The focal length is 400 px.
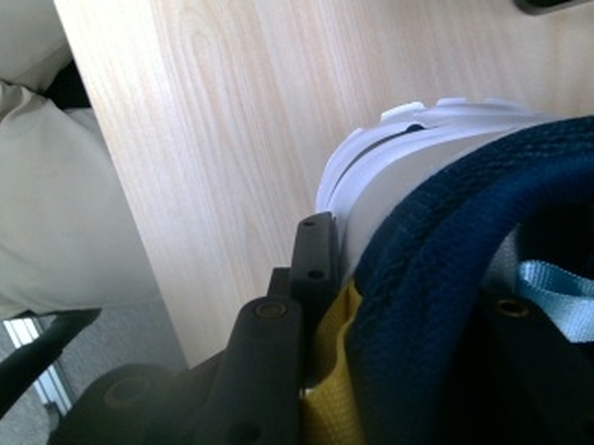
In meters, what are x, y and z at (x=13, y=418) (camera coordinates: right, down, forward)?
(-0.781, 0.544, 1.181)

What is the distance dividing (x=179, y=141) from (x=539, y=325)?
0.699 feet

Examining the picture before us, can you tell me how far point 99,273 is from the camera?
14.16 inches

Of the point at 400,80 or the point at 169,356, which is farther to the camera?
the point at 169,356

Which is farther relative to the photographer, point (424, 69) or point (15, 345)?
point (15, 345)

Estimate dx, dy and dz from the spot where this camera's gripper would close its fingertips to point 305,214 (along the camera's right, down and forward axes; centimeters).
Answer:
(-1.3, -1.1, 12.2)

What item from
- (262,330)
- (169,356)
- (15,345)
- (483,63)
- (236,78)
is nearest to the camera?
(262,330)

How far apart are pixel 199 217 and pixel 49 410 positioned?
122.2 centimetres

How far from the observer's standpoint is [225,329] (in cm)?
26.0

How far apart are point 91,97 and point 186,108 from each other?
56 millimetres

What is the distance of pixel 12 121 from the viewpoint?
383mm

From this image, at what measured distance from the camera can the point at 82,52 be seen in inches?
9.28

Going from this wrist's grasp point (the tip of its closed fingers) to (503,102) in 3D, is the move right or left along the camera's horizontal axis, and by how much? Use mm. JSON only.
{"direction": "right", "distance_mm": 89}

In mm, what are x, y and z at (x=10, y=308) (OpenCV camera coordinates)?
(-272, 82, 406)

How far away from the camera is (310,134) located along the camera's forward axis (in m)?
0.223

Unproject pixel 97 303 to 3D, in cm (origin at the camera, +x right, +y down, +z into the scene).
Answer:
(-18.2, 7.4, 38.6)

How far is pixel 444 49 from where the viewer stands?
0.199 m

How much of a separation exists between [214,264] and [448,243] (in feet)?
0.647

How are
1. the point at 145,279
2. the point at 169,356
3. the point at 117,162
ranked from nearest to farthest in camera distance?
the point at 117,162 < the point at 145,279 < the point at 169,356

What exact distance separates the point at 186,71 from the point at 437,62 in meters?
0.135

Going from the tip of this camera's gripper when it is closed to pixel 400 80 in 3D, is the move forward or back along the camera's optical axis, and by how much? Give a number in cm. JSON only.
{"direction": "forward", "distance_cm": 9.6}

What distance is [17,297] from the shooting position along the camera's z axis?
1.251ft

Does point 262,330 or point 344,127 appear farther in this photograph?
point 344,127

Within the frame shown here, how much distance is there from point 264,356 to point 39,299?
393 mm

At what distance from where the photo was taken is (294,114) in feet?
0.728

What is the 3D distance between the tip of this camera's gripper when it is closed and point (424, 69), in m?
0.135

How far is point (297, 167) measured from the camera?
0.748 feet
